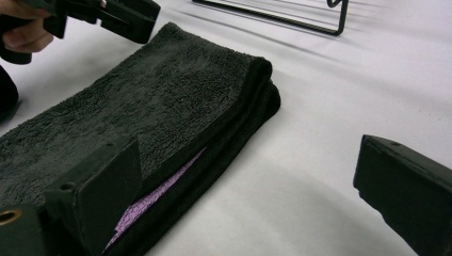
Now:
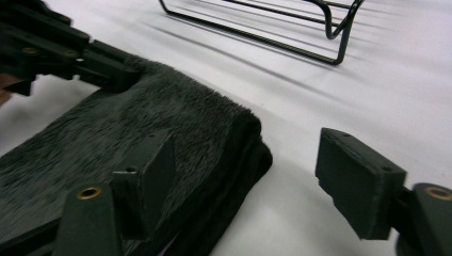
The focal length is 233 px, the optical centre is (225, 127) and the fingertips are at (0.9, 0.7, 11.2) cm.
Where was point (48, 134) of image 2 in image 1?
[96, 88]
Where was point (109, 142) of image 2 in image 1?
[147, 90]
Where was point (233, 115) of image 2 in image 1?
[250, 61]
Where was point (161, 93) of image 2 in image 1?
[190, 54]
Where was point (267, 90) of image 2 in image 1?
[277, 55]
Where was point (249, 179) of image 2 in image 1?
[263, 110]
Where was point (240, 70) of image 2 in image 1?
[255, 42]
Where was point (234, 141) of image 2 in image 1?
[250, 83]
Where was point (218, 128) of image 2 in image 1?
[237, 75]
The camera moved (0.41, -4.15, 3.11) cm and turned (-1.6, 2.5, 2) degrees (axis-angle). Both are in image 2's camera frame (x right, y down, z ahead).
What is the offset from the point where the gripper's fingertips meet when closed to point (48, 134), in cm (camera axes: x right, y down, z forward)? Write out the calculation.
Match in image 1: (96, 88)
Lens distortion: small
Without the rotation = (96, 88) rotated by (1.6, -2.5, -2) degrees = (80, 85)
Disparity in y = 85 - 134 = -49 px
Pixels from centre = 85 - 127 = -42 px
Depth = (focal length · move down - pixels from centre · move ahead) / disparity = (233 · (-4.15) - (-42) · 3.11) / (-49) = (-966.95 - (-130.62)) / (-49) = -836.33 / (-49) = 17.1 cm
Right of the camera ≈ -13.2 cm
Down from the camera ≈ 0.5 cm
From the fingertips = (right, down, depth) - fingertips = (-13.2, 0.5, 17.1) - (0.9, 0.7, 11.2) = (-14.1, -0.2, 5.9) cm
Would closing now pinch that exact spot? no
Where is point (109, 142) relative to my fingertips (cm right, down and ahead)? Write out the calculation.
Match in image 1: (147, 90)
Lens distortion: small
Without the rotation = (147, 90) rotated by (1.6, -2.5, -2) degrees = (134, 86)
Disparity in y = 86 - 142 = -56 px
Pixels from centre = 86 - 127 = -41 px
Depth = (focal length · move down - pixels from centre · move ahead) / disparity = (233 · (-4.15) - (-41) · 3.11) / (-56) = (-966.95 - (-127.51)) / (-56) = -839.44 / (-56) = 15.0 cm
Right of the camera = (x - centre x) · depth / focal length = (109 - 225) · 15.0 / 233 = -7.5 cm
Down from the camera = (y - centre y) · depth / focal length = (142 - 127) · 15.0 / 233 = 1.0 cm
From the fingertips = (right, down, depth) - fingertips = (-7.5, 1.0, 15.0) - (0.9, 0.7, 11.2) = (-8.4, 0.3, 3.8) cm
Would closing now pinch that exact spot? no
